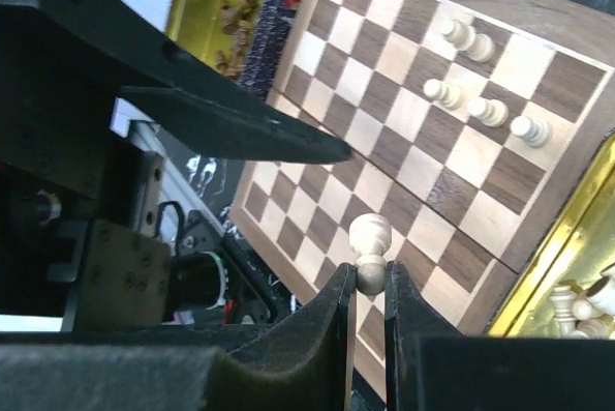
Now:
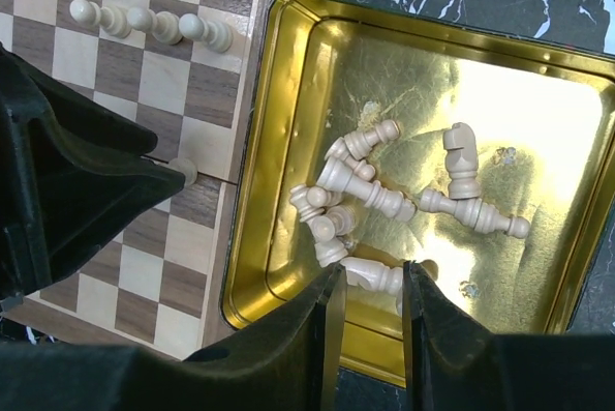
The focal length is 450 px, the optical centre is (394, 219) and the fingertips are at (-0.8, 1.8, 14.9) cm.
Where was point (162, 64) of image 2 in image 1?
[476, 140]
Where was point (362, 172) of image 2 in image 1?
out of view
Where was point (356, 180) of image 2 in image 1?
out of view
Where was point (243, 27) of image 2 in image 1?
[565, 131]
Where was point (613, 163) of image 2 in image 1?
out of view
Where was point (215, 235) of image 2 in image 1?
[469, 300]
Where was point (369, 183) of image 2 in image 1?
out of view
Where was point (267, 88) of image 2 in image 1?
[574, 199]
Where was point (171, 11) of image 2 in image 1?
[502, 101]
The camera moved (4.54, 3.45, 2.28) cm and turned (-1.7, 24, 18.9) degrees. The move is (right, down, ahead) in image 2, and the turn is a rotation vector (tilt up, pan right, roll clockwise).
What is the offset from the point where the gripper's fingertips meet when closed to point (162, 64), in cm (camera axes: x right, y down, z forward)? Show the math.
Same point in image 1: (476, 140)
Lens distortion: small
Corrected for the turn = (476, 140) rotated by (1.7, -24, -18.9) degrees = (254, 133)
Parallax in x = 254 - 162 = 92 px
Pixels from centre = 254 - 394 = -140 px
Depth = (focal length * move right - pixels from centre * move ahead) / parallax = (450 * 4.54 - (-140) * 2.28) / 92 = (2043 - (-319.2)) / 92 = 2362.2 / 92 = 25.7 cm
Right of the camera ~ -13.4 cm
Down from the camera ~ -9.0 cm
From the fingertips = (right, down, depth) - fingertips = (-13.4, -9.0, 25.7) - (-0.8, 1.8, 14.9) = (-12.6, -10.8, 10.8) cm
Would the fingertips close on that exact spot? no
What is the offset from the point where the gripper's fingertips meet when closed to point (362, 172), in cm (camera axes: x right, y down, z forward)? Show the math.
Same point in image 1: out of view, so can't triangulate
Depth by eye ~ 24.3 cm
Right of the camera = (x - centre x) * depth / focal length = (362 - 394) * 24.3 / 450 = -1.7 cm
Down from the camera = (y - centre y) * depth / focal length = (172 - 219) * 24.3 / 450 = -2.5 cm
From the fingertips = (right, down, depth) - fingertips = (-1.7, -2.5, 24.3) - (-0.8, 1.8, 14.9) = (-0.9, -4.3, 9.4) cm
Would the fingertips close on that exact spot? no
